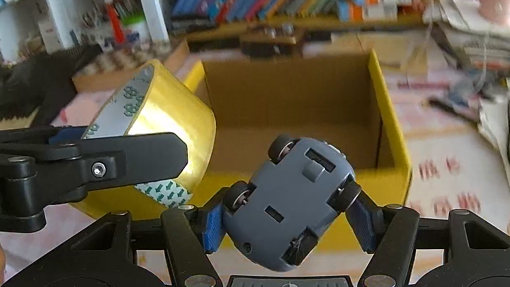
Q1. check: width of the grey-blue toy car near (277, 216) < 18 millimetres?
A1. No.

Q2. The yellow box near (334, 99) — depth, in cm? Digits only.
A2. 41.6

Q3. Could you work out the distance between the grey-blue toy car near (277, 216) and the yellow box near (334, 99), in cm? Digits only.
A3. 31.8

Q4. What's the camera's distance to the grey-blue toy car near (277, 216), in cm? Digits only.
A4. 11.1

